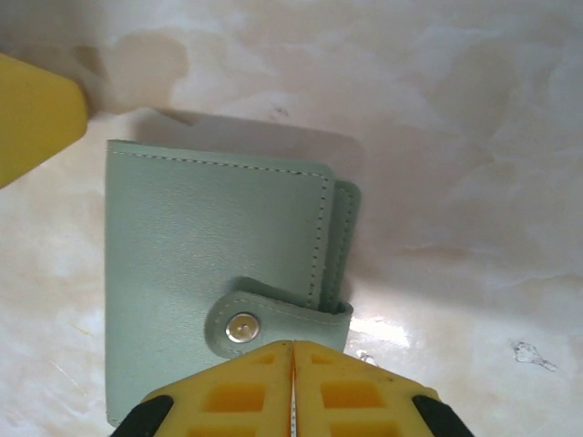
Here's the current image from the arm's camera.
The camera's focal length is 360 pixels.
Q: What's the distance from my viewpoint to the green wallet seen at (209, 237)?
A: 4.2 inches
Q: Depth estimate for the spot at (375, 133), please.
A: 4.3 inches
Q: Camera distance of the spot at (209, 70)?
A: 4.4 inches
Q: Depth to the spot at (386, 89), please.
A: 4.2 inches
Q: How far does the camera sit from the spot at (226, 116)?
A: 4.5 inches
